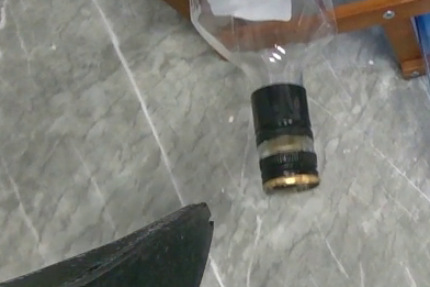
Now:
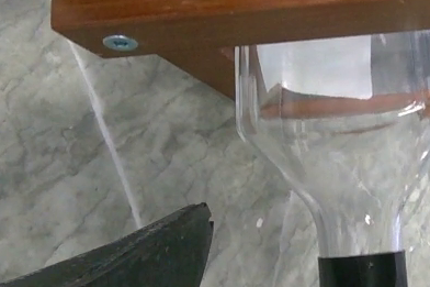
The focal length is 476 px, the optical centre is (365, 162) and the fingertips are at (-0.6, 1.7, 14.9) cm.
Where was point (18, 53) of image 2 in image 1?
[64, 9]
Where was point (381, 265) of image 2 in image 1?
[290, 91]
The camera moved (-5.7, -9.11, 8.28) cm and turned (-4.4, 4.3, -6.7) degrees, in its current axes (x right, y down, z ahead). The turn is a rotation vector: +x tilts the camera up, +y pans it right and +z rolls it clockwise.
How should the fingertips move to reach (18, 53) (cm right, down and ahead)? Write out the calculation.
Same point in image 1: (64, 9)
Lens distortion: small
Without the rotation = (64, 9) rotated by (4.4, -4.3, 6.7) degrees = (25, -81)
Disparity in y = -81 − 53 = -134 px
Pixels from centre = -81 − 162 = -243 px
Depth = (focal length × move down − pixels from centre × move ahead) / disparity = (476 × (-9.11) − (-243) × 8.28) / (-134) = (-4336.36 − (-2012.04)) / (-134) = -2324.32 / (-134) = 17.3 cm
Right of the camera ≈ -12.8 cm
Down from the camera ≈ -4.0 cm
From the fingertips = (right, down, depth) − fingertips = (-12.8, -4.0, 17.3) − (-0.6, 1.7, 14.9) = (-12.2, -5.7, 2.4) cm
Would closing now pinch that exact spot? no
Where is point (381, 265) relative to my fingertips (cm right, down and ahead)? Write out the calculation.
Same point in image 1: (290, 91)
Lens distortion: small
Without the rotation = (290, 91) rotated by (4.4, -4.3, 6.7) degrees = (263, 41)
Disparity in y = 41 − 265 = -224 px
Pixels from centre = 41 − 162 = -121 px
Depth = (focal length × move down − pixels from centre × move ahead) / disparity = (476 × (-9.11) − (-121) × 8.28) / (-224) = (-4336.36 − (-1001.88)) / (-224) = -3334.48 / (-224) = 14.9 cm
Right of the camera = (x − centre x) × depth / focal length = (381 − 365) × 14.9 / 476 = 0.5 cm
Down from the camera = (y − centre y) × depth / focal length = (265 − 162) × 14.9 / 476 = 3.2 cm
From the fingertips = (right, down, depth) − fingertips = (0.5, 3.2, 14.9) − (-0.6, 1.7, 14.9) = (1.1, 1.5, 0.0) cm
Would closing now pinch that exact spot? yes
